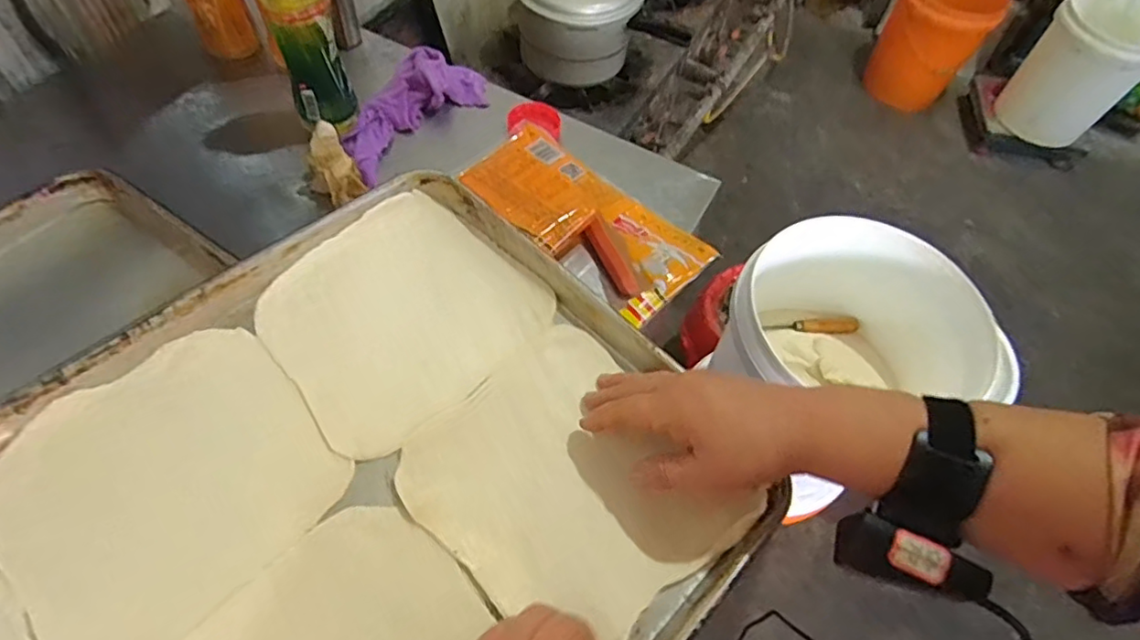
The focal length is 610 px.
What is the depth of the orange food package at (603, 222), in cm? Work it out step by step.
Edge pixels: (499, 146), (679, 294)
Real size ≈ 25.1 cm
Size in the image = sqrt((679 - 499)^2 + (294 - 146)^2) = 233 px
Depth = focal length * real size / size in the image = 610 * 25.1 / 233 = 65.7 cm
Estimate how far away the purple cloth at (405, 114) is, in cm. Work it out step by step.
Edge pixels: (348, 155), (470, 68)
Real size ≈ 18.4 cm
Size in the image = sqrt((470 - 348)^2 + (155 - 68)^2) = 150 px
Depth = focal length * real size / size in the image = 610 * 18.4 / 150 = 74.8 cm
